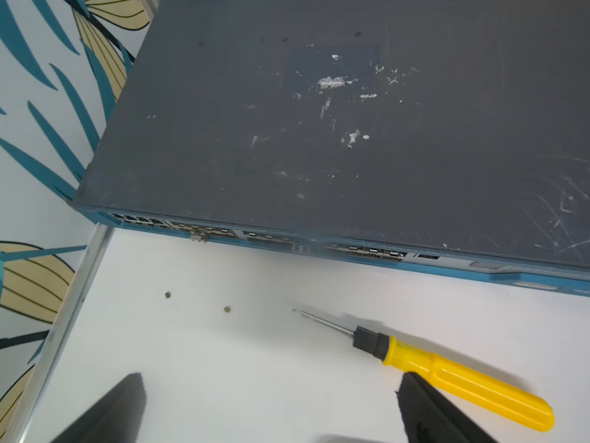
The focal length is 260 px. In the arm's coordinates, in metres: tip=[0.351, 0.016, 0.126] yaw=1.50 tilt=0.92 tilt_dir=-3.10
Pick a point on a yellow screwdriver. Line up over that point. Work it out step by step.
Yellow screwdriver: at (465, 386)
Going straight down, the gripper lands at: (293, 374)
Error right in the image ≈ 0.107 m
Error up in the image ≈ -0.006 m
Image right, in the arm's axes = (cos(yaw), sin(yaw)) = (cos(1.50), sin(1.50)) = (0.071, 0.997)
Image up, in the arm's axes = (-sin(yaw), cos(yaw)) = (-0.997, 0.071)
Move = error right · image right + error up · image up = 0.107 · (0.071, 0.997) + (-0.006) · (-0.997, 0.071) = (0.014, 0.106) m
Target = tip + move = (0.351, 0.016) + (0.014, 0.106) = (0.365, 0.122) m
Length of the move = √(0.014² + 0.106²) = 0.107 m
Lined up already (within 0.02 m)? 0.107 ≥ 0.02, so no
